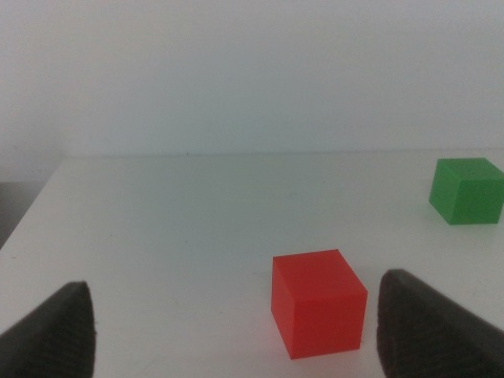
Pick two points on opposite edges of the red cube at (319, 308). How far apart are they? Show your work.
True size ≈ 7.1 cm
Endpoints: (313, 252), (325, 353)
Size in pixels = √((325 - 313)² + (353 - 252)²) = 102 px
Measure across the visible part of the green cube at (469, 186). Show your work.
True size ≈ 6.9 cm
Endpoints: (469, 159), (469, 223)
Size in pixels = 223 - 159 = 64 px
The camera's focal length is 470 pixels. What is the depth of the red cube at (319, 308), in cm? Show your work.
Depth = focal length · true size / size in pixels = 470 · 7.1 / 102 = 32.7 cm
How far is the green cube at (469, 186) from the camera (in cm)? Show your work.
Depth = focal length · true size / size in pixels = 470 · 6.9 / 64 = 50.7 cm
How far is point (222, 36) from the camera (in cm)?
59.1
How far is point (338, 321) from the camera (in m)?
0.324
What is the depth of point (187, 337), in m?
0.356
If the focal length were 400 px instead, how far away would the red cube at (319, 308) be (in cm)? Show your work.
Depth = focal length · true size / size in pixels = 400 · 7.1 / 102 = 27.8 cm
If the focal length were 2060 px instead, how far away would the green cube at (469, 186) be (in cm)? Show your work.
Depth = focal length · true size / size in pixels = 2060 · 6.9 / 64 = 222.1 cm
